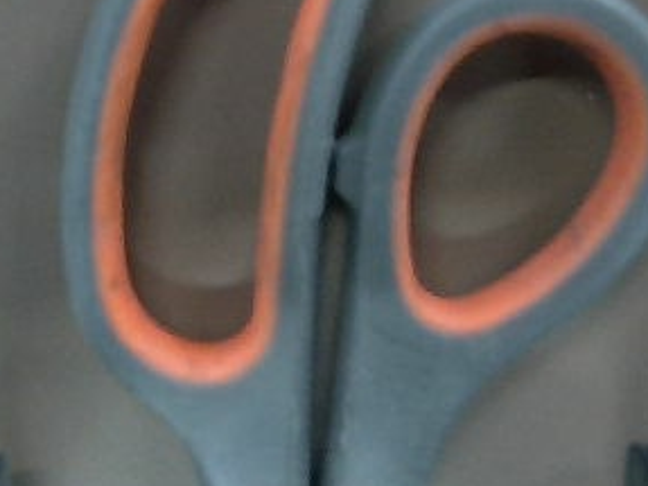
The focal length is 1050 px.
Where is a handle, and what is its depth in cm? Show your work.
Location: (231, 394)
Opposite edges: (61, 220), (317, 250)
Size in the image = sqrt((317 - 61)^2 + (250 - 220)^2) = 258 px
Physical size: about 3.5 cm
Distance from the camera = focal length * physical size / size in the image = 1050 * 3.5 / 258 = 14.2 cm
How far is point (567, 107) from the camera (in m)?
0.143
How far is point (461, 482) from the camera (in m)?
0.149
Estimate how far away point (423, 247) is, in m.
0.145
